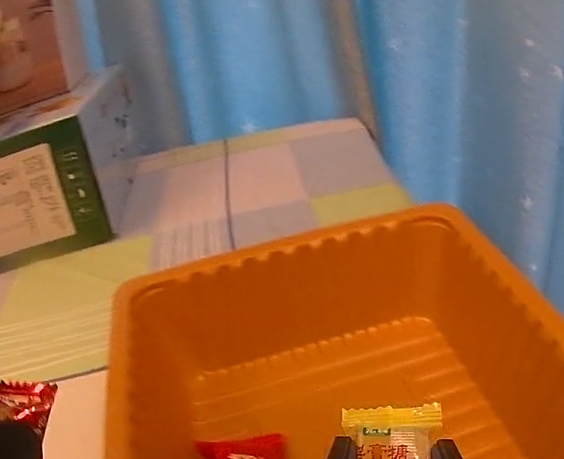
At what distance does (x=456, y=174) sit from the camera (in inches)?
32.42

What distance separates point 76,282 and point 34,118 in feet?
0.560

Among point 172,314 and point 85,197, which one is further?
point 85,197

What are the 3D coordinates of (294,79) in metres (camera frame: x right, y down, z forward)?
(0.012, -0.215, 0.782)

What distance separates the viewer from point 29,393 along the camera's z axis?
15.8 cm

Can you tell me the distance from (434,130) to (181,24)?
1.289 ft

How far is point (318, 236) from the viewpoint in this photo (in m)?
0.336

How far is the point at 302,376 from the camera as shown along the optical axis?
32.3 cm

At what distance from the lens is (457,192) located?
83.9 centimetres

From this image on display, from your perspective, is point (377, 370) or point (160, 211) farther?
point (160, 211)

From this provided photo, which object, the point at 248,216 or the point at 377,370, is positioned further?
the point at 248,216

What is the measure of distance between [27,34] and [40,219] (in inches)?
8.60

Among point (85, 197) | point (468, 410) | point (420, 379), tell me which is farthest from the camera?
point (85, 197)

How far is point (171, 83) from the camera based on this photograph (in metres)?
0.732

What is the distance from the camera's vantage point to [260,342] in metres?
0.340

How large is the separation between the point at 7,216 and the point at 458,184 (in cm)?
63.9

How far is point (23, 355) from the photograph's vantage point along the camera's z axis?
393 mm

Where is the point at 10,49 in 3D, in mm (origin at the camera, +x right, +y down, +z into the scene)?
(-308, -208, 546)

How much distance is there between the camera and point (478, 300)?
0.291 m

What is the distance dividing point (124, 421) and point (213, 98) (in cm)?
63.7

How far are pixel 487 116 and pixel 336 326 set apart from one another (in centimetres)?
52.0

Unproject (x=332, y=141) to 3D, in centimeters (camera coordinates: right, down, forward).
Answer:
(5.7, -10.4, 65.1)

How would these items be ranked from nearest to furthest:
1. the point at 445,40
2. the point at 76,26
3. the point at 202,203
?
the point at 202,203 → the point at 76,26 → the point at 445,40
